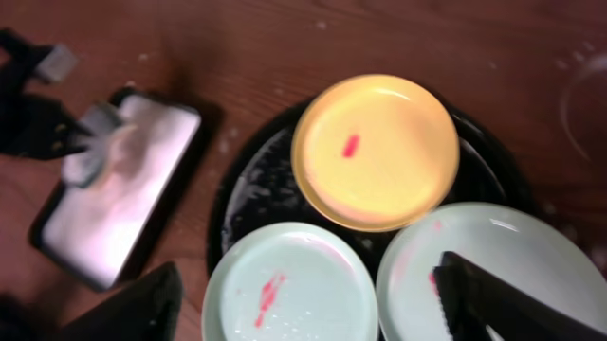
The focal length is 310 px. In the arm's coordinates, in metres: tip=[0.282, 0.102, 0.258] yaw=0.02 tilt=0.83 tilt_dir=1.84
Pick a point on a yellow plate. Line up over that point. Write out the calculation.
Yellow plate: pixel (376, 151)
Spot straight below the gripper: (363, 288)
Offset right in the picture ≈ 0.025 m
Offset up in the picture ≈ 0.154 m
Picture right, in the arm's axes = (cos(yaw), sin(yaw)) = (cos(0.02), sin(0.02)) = (1.000, 0.020)
Picture up, in the arm's axes = (-sin(yaw), cos(yaw)) = (-0.020, 1.000)
Move = offset right · picture right + offset up · picture up = 0.025 · (1.000, 0.020) + 0.154 · (-0.020, 1.000) = (0.022, 0.154) m
New position = tip + move = (0.282, 0.102) + (0.022, 0.154) = (0.304, 0.256) m
Distance to move = √(0.022² + 0.154²) = 0.156 m
Lined up before moving (within 0.02 m)? 0.156 ≥ 0.02, so no
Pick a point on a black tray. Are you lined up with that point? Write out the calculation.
Black tray: pixel (260, 199)
Spot straight below the gripper: (363, 288)
Offset right in the picture ≈ -0.125 m
Offset up in the picture ≈ 0.107 m
Picture right, in the arm's axes = (cos(yaw), sin(yaw)) = (cos(0.02), sin(0.02)) = (1.000, 0.020)
Picture up, in the arm's axes = (-sin(yaw), cos(yaw)) = (-0.020, 1.000)
Move = offset right · picture right + offset up · picture up = -0.125 · (1.000, 0.020) + 0.107 · (-0.020, 1.000) = (-0.127, 0.104) m
New position = tip + move = (0.282, 0.102) + (-0.127, 0.104) = (0.155, 0.206) m
Distance to move = √((-0.127)² + 0.104²) = 0.164 m
Lined up (within 0.02 m)? 0.164 ≥ 0.02, so no
